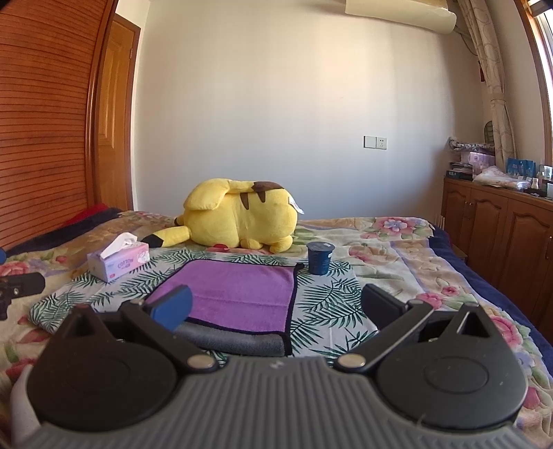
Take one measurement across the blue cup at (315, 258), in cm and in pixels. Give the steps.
Actual size: about 5.4 cm
Opposite edges: (308, 258), (330, 258)
Size in the image = 330 - 308 = 22 px
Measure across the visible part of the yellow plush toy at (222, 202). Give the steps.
Actual size: about 21.6 cm
Opposite edges: (221, 243), (224, 179)
Size in the image = sqrt((224 - 221)^2 + (243 - 179)^2) = 64 px
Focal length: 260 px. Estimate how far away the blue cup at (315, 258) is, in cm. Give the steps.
Depth = focal length * actual size / size in the image = 260 * 5.4 / 22 = 63.8 cm
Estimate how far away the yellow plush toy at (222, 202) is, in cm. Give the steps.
Depth = focal length * actual size / size in the image = 260 * 21.6 / 64 = 87.8 cm
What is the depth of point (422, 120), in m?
1.56
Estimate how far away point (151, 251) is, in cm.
69.2
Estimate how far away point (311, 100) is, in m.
1.64
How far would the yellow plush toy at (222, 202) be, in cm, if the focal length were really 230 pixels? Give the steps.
Depth = focal length * actual size / size in the image = 230 * 21.6 / 64 = 77.6 cm
